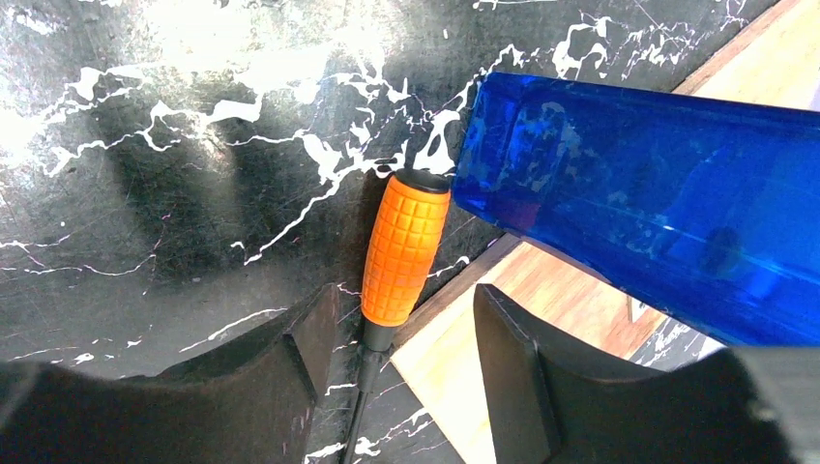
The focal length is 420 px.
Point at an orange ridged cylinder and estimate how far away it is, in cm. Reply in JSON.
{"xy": [405, 239], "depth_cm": 15.7}
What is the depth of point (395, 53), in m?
0.152
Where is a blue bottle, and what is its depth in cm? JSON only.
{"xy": [656, 184], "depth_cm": 12.0}
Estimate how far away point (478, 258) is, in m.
0.219
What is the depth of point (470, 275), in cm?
21.3
